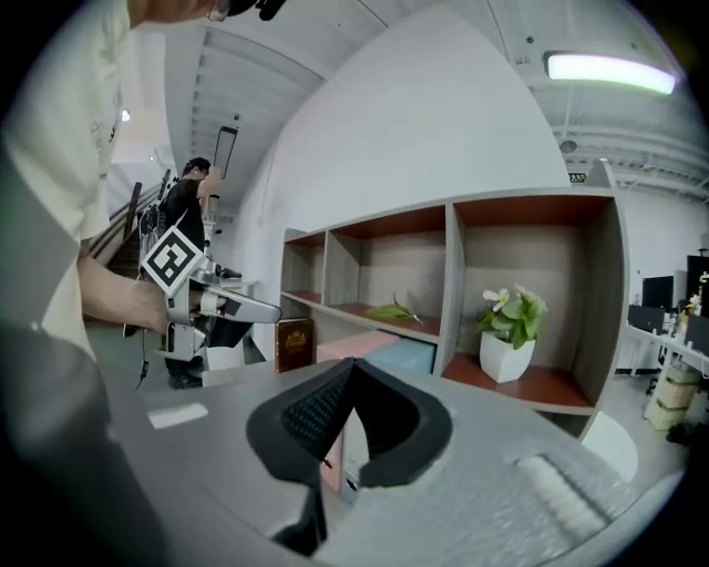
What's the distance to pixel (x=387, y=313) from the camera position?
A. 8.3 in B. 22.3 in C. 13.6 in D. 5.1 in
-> C.
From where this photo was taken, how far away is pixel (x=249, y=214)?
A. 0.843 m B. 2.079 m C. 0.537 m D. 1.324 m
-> B.
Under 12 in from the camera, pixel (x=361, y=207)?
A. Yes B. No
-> B.
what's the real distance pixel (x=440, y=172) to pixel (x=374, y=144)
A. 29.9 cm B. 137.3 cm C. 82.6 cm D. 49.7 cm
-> A.
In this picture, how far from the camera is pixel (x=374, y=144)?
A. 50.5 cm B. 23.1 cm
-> A.
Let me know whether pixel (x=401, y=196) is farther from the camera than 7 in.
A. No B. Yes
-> B.
